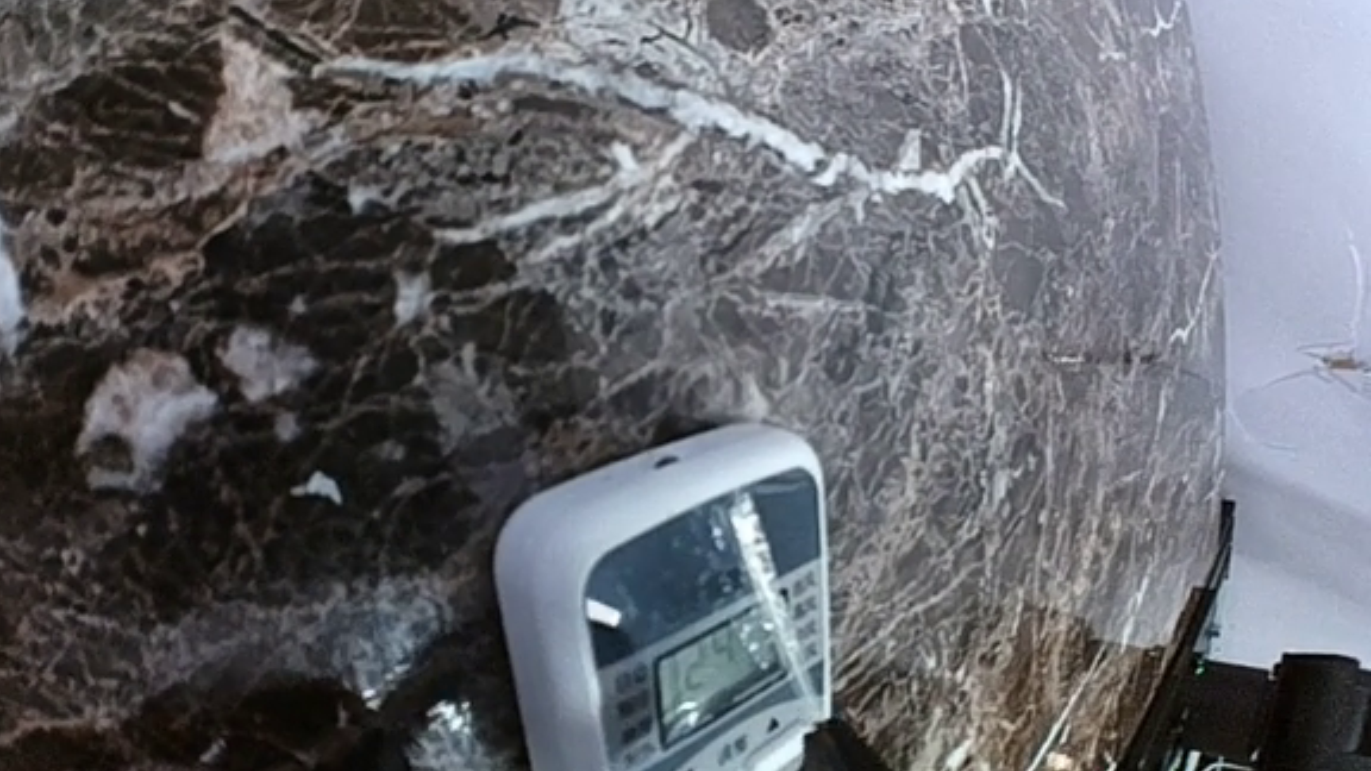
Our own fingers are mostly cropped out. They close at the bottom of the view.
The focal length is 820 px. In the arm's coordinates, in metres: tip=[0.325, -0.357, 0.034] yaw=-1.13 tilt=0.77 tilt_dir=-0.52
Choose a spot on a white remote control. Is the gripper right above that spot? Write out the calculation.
White remote control: pixel (670, 698)
Where the gripper would land: (590, 753)
Gap right in the image ≈ 0.013 m
Gap up in the image ≈ 0.005 m
Image right, in the arm's axes = (cos(yaw), sin(yaw)) = (cos(-1.13), sin(-1.13)) = (0.427, -0.904)
Image up, in the arm's axes = (-sin(yaw), cos(yaw)) = (0.904, 0.427)
Move = gap right · image right + gap up · image up = 0.013 · (0.427, -0.904) + 0.005 · (0.904, 0.427) = (0.010, -0.010) m
New position = tip + move = (0.325, -0.357) + (0.010, -0.010) = (0.335, -0.367) m
Length of the move = √(0.010² + (-0.010)²) = 0.014 m
Lined up (within 0.02 m)? 0.014 < 0.02, so yes
